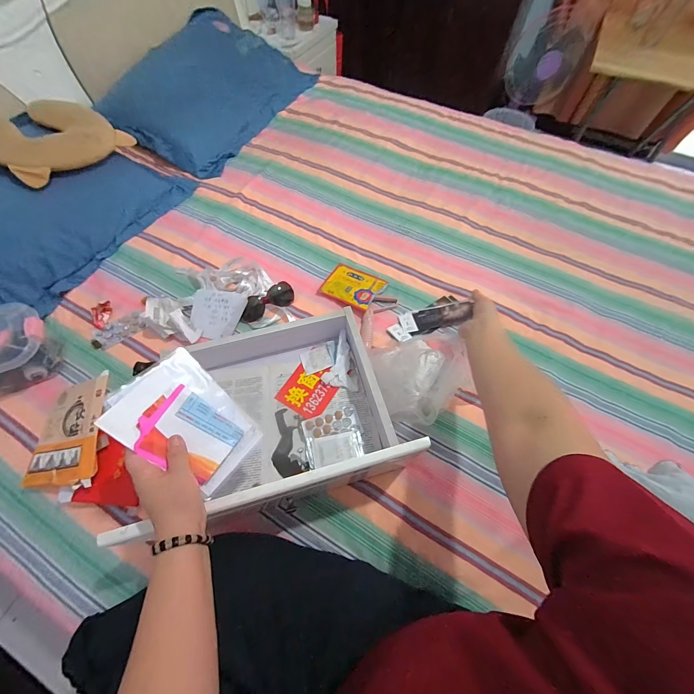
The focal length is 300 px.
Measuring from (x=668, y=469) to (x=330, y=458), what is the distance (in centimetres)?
53.5

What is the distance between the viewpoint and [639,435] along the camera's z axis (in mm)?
569

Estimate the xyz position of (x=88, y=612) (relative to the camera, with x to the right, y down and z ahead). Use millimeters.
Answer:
(-403, 415, 461)

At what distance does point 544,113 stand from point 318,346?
8.068ft

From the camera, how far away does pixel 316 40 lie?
149.2 centimetres

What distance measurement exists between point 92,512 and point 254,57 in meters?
1.461

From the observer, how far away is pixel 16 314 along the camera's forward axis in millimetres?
589

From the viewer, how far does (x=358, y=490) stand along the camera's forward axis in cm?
54.1

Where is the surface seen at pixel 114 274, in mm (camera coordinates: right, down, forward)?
(-588, -184, 746)

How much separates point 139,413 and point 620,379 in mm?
877

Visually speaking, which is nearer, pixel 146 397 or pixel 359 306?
pixel 146 397

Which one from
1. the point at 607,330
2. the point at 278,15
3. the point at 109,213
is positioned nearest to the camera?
the point at 607,330

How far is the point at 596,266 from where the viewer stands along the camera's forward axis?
2.523 ft

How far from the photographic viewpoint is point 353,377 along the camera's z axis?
0.610 meters

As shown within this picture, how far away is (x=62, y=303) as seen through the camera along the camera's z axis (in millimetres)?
704

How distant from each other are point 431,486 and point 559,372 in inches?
14.68

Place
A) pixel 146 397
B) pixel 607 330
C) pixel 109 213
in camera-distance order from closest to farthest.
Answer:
pixel 146 397, pixel 607 330, pixel 109 213

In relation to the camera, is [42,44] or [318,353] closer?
[318,353]

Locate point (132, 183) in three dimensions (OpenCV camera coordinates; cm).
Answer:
(-61.3, -46.7, 84.2)

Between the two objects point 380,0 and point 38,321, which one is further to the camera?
point 380,0

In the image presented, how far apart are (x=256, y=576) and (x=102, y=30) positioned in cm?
162.2

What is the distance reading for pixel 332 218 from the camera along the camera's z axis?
862 mm

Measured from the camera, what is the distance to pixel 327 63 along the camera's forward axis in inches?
62.88
